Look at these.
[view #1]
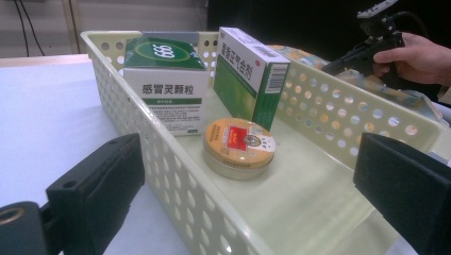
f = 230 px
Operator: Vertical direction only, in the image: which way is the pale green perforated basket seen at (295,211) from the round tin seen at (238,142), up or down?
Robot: Down
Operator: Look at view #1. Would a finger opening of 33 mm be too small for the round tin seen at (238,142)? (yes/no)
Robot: Yes
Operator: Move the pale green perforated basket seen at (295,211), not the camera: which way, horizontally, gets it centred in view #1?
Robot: Left
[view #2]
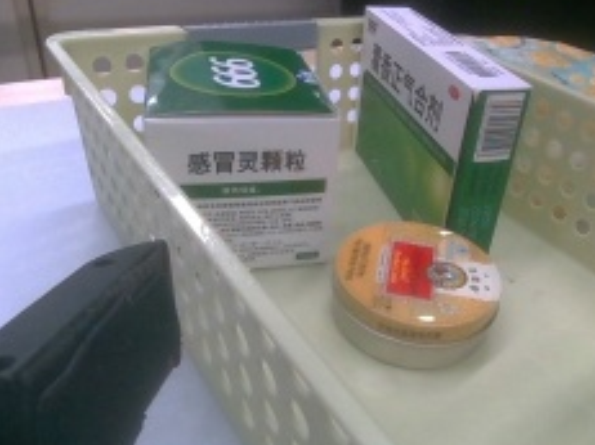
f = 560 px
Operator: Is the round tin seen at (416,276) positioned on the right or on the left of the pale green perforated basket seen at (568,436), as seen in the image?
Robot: Left
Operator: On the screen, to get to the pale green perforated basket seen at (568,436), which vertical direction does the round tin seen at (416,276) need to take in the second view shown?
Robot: Down
